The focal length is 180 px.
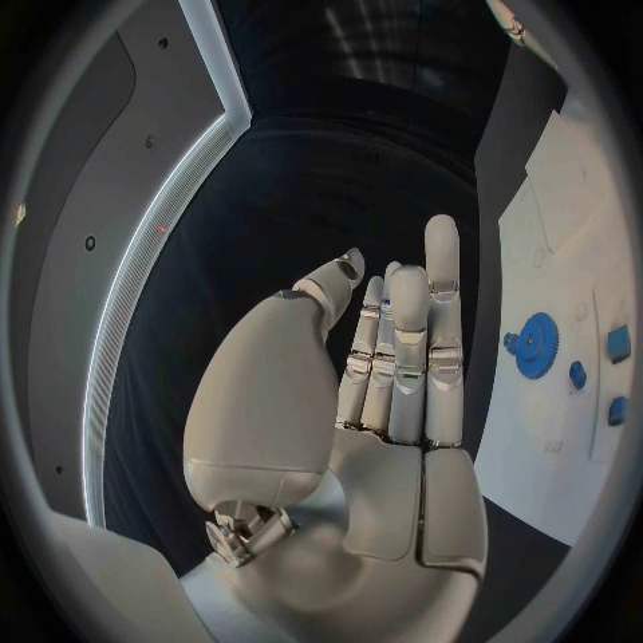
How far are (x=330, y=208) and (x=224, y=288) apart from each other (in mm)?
499

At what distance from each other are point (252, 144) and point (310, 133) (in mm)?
408

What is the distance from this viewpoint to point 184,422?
59.2 cm

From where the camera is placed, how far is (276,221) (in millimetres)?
701

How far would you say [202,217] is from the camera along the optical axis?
2.743 feet

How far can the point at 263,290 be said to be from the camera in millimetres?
637

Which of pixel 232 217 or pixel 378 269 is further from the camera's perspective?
pixel 232 217

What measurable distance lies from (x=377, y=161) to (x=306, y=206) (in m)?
0.38

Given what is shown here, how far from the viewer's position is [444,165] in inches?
24.79

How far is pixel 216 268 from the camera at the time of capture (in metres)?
0.72

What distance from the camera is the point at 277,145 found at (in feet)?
2.79

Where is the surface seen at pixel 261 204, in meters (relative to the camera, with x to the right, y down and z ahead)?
(-0.285, -0.440, 0.747)

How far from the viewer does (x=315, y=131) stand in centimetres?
81.7

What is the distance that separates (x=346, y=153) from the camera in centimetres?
72.7

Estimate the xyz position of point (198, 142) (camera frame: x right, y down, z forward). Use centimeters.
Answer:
(-84.3, -98.0, 82.5)

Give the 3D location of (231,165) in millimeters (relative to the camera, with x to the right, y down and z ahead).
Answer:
(-589, -806, 908)

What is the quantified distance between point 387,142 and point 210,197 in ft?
3.31

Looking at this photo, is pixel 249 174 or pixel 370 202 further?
pixel 249 174

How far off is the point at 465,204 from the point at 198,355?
121.2 centimetres

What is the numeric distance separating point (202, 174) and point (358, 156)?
1050 millimetres
